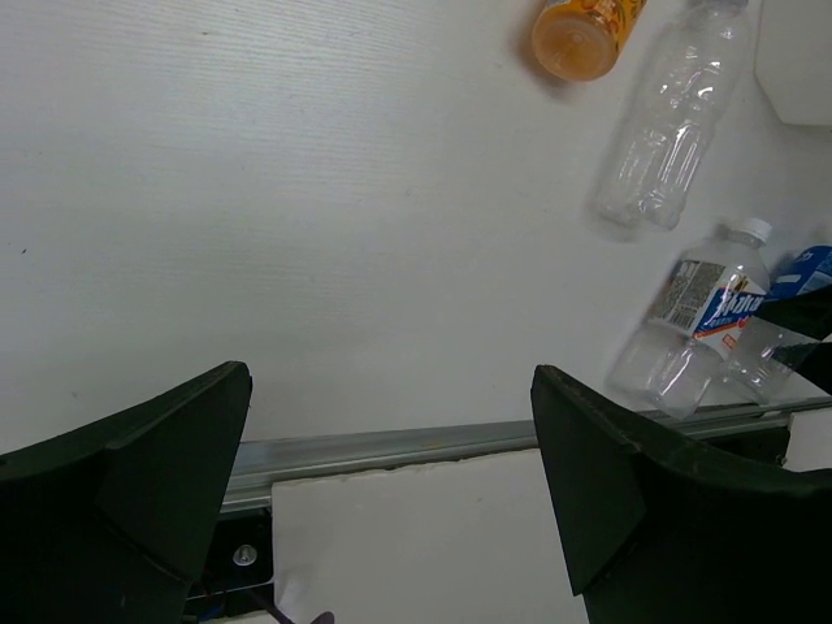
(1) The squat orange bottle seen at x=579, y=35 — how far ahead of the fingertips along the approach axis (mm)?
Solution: Around 289 millimetres to go.
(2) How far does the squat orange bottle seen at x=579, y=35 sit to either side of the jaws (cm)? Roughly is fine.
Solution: Just about 12 centimetres right.
